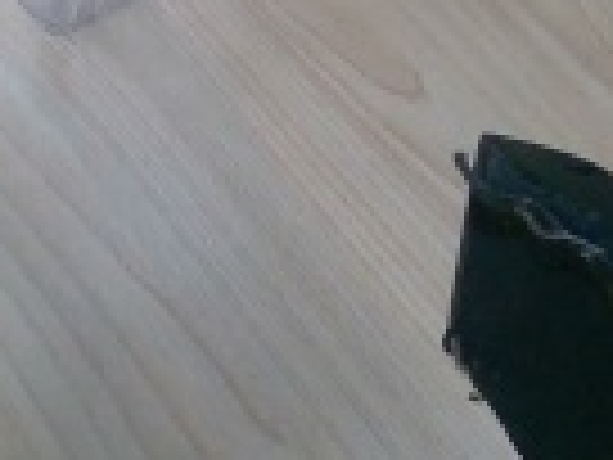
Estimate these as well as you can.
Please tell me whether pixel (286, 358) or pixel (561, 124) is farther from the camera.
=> My answer is pixel (561, 124).
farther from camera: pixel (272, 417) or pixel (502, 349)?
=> Pixel (272, 417) lies farther out.
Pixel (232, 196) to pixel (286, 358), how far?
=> Close to 4.2 centimeters.
